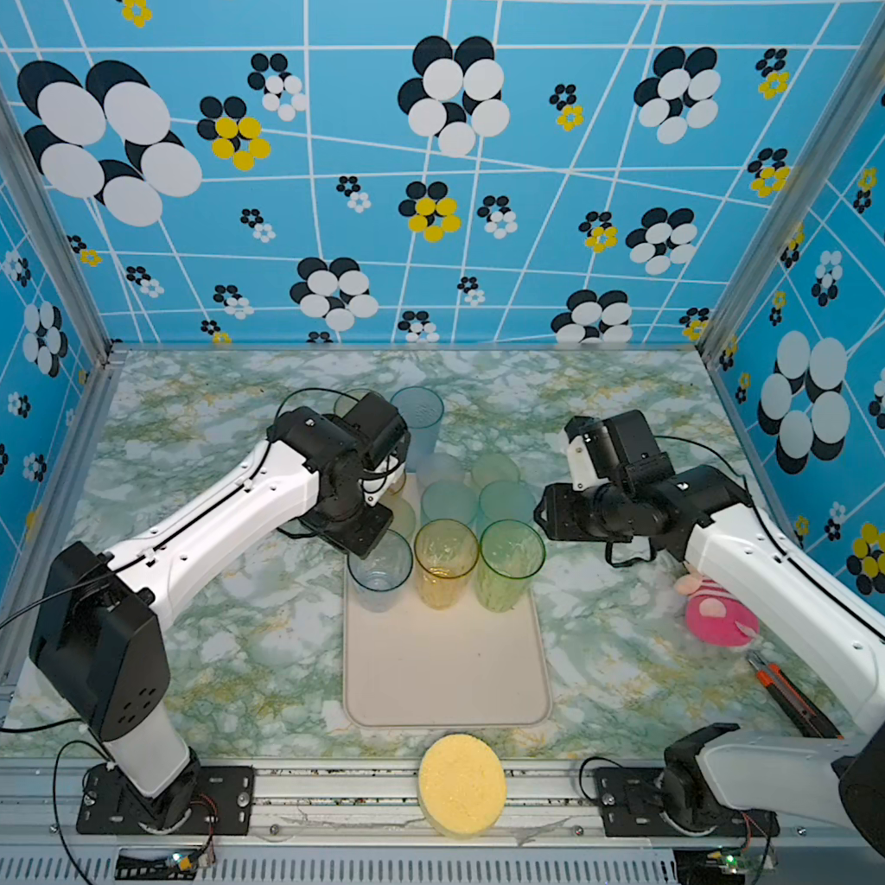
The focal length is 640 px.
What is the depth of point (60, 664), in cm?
47.2
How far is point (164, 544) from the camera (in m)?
0.477
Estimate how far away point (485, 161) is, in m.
0.981
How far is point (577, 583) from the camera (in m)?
0.930
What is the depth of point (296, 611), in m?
0.905
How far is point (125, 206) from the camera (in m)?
1.041
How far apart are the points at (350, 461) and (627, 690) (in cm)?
54.1
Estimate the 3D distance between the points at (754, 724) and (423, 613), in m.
0.436
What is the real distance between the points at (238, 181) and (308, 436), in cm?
58.6
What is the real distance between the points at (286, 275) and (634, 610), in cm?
78.4
